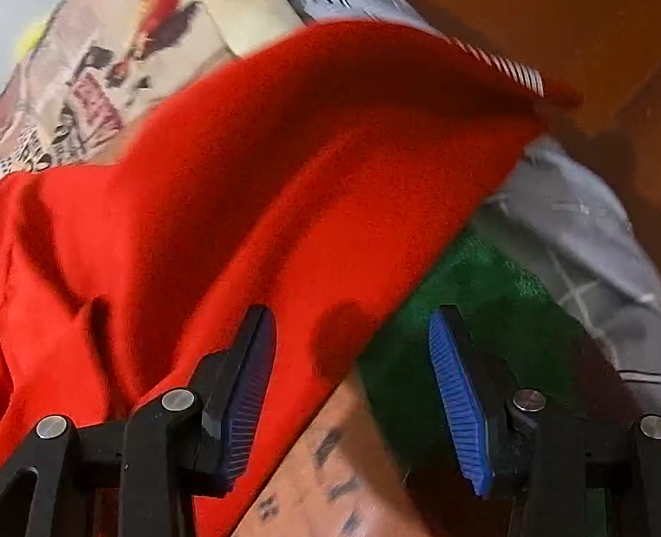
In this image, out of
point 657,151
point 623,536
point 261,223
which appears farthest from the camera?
point 657,151

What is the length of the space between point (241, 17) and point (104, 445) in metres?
0.399

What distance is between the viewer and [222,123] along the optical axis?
15.1 centimetres

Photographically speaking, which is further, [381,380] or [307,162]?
[307,162]

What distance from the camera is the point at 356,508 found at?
114 mm

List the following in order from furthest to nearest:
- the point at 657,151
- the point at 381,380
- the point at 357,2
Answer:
the point at 657,151
the point at 357,2
the point at 381,380

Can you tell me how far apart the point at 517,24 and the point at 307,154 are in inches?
27.03

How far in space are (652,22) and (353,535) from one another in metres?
0.777

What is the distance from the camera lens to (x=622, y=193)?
19.84 inches

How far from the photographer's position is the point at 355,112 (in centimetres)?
16.6

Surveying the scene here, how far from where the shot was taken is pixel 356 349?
0.139 metres

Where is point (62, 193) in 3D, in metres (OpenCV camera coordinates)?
(-0.172, -0.042, 0.235)

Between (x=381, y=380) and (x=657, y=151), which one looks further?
(x=657, y=151)

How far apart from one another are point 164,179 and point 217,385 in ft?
0.321

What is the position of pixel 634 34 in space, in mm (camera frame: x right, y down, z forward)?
(490, -359, 490)

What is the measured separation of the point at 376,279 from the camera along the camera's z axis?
0.147 m

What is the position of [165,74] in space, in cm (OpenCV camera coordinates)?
(-16.1, -18.1, 36.5)

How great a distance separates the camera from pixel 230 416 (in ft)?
0.254

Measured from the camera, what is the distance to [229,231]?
0.537 feet

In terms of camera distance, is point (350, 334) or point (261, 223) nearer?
point (350, 334)

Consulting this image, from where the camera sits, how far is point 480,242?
0.160 meters

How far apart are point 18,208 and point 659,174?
72.0cm

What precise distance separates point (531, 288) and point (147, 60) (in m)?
0.427
